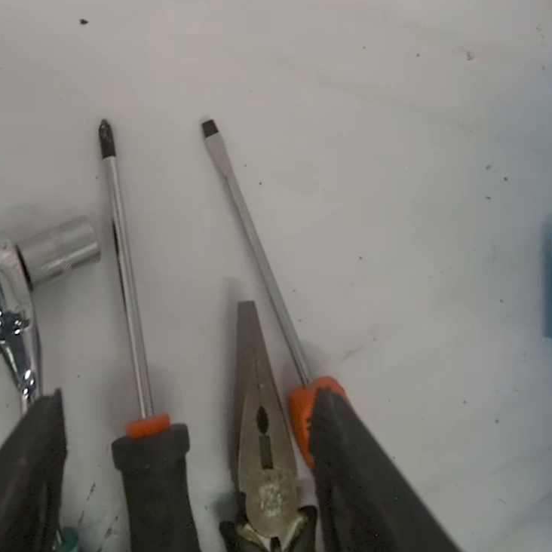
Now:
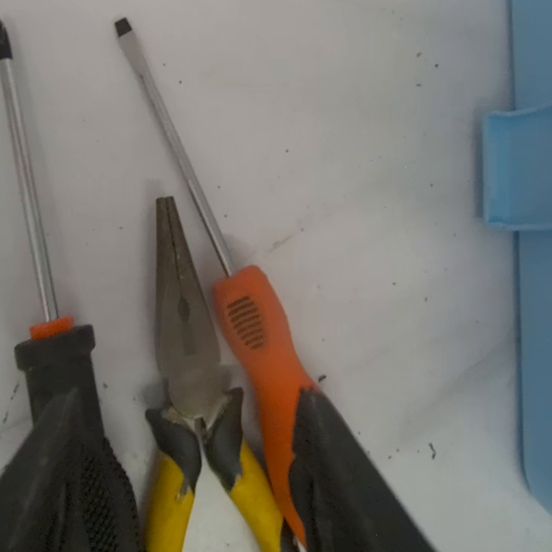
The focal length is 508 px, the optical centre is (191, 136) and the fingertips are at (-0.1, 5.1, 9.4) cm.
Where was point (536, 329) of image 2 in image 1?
out of view
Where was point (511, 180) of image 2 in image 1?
out of view
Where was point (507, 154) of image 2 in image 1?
out of view
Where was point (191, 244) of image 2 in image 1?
[270, 351]
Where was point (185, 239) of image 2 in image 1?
[264, 346]
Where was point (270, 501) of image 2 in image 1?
out of view
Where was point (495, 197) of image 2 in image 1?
out of view
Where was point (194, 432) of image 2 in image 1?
out of view
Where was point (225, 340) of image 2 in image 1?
[298, 452]
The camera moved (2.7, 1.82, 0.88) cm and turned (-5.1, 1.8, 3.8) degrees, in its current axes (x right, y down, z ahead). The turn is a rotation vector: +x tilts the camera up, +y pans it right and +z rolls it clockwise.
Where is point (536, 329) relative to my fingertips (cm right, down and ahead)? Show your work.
Same point in image 1: out of view, so can't triangulate
Depth by eye ≈ 20.5 cm
Right of the camera ≈ 14.0 cm
Down from the camera ≈ 7.3 cm
Offset = (right, down, depth) - fingertips = (14.0, 7.3, 20.5) - (-0.1, 5.1, 9.4) = (14.1, 2.2, 11.1) cm
Is that point where the fingertips would close? no
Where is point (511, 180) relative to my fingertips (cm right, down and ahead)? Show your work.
Same point in image 1: out of view, so can't triangulate
Depth by eye ≈ 21.3 cm
Right of the camera = (x - centre x) × depth / focal length = (511 - 191) × 21.3 / 508 = 13.4 cm
Down from the camera = (y - centre y) × depth / focal length = (180 - 136) × 21.3 / 508 = 1.8 cm
Offset = (right, down, depth) - fingertips = (13.4, 1.8, 21.3) - (-0.1, 5.1, 9.4) = (13.5, -3.3, 11.9) cm
Is that point where the fingertips would close? no
